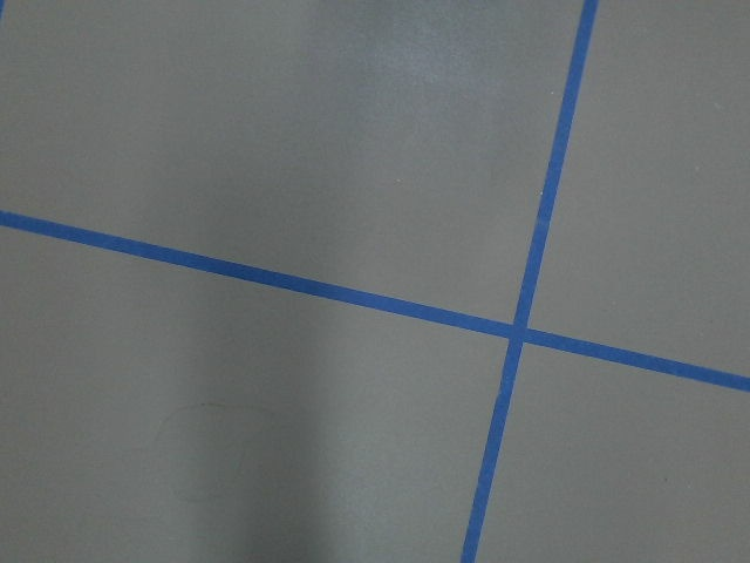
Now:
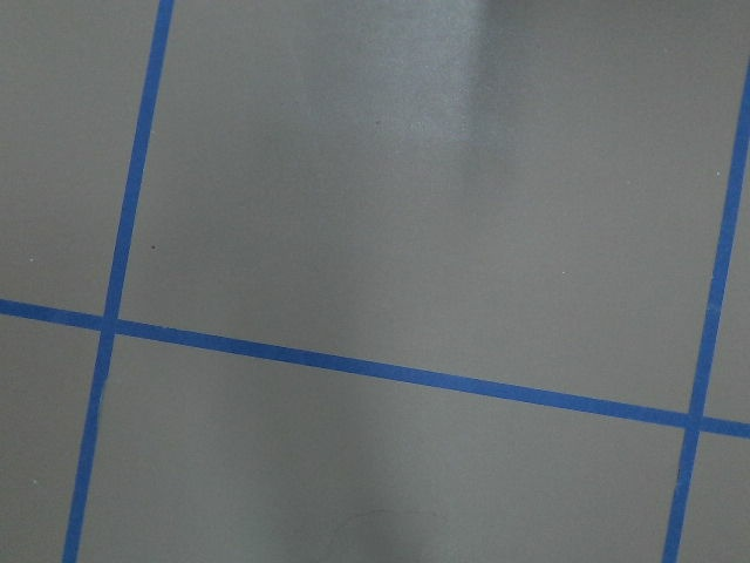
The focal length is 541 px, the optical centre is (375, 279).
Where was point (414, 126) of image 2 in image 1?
[260, 30]
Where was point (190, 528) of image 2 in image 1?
[22, 414]
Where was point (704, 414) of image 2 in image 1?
[528, 326]
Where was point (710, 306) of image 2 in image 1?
[539, 221]
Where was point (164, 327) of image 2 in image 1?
[5, 215]
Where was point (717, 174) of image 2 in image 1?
[552, 93]
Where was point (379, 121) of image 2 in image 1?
[226, 23]
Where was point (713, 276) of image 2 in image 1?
[543, 192]
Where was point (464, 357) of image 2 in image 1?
[299, 258]
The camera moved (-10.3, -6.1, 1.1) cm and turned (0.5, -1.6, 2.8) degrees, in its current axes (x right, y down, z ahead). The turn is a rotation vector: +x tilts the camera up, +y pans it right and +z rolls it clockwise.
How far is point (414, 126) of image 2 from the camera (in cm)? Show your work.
Same point in image 1: (260, 30)
Lens distortion: small
Without the rotation = (260, 30) rotated by (-0.5, 1.6, -2.8) degrees = (264, 43)
Parallax in x = 264 − 414 = -150 px
Pixels from centre = 264 − 375 = -111 px
Depth = (focal length × move right − pixels from centre × move ahead) ÷ parallax = (541 × (-10.3) − (-111) × 1.1) ÷ (-150) = (-5572.3 − (-122.1)) ÷ (-150) = -5450.2 ÷ (-150) = 36.3 cm
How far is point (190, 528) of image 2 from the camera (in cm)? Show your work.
Same point in image 1: (22, 414)
Lens distortion: small
Without the rotation = (22, 414) rotated by (-0.5, 1.6, -2.8) degrees = (49, 433)
Parallax in x = 49 − 190 = -141 px
Pixels from centre = 49 − 375 = -326 px
Depth = (focal length × move right − pixels from centre × move ahead) ÷ parallax = (541 × (-10.3) − (-326) × 1.1) ÷ (-141) = (-5572.3 − (-358.6)) ÷ (-141) = -5213.7 ÷ (-141) = 37.0 cm
